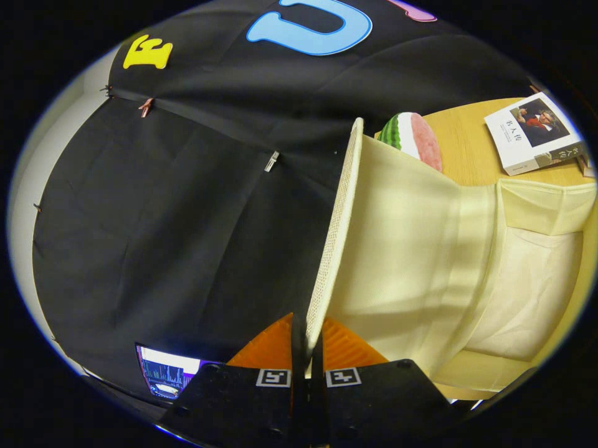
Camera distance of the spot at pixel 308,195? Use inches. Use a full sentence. Relative to the camera, the spot at pixel 308,195 sits at a depth of 35.4 inches.
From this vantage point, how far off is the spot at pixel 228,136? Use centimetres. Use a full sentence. The estimated depth of the spot at pixel 228,136 from the camera is 76.7 centimetres.
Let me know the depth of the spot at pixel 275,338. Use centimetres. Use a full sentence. From the lens, the spot at pixel 275,338 is about 10.0 centimetres away.
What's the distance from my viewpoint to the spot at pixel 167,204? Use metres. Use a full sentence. The depth of the spot at pixel 167,204 is 0.651 metres.
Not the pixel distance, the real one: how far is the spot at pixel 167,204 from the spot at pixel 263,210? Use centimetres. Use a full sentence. The estimated distance from the spot at pixel 263,210 to the spot at pixel 167,204 is 38.4 centimetres.
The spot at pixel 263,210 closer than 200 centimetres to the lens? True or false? true
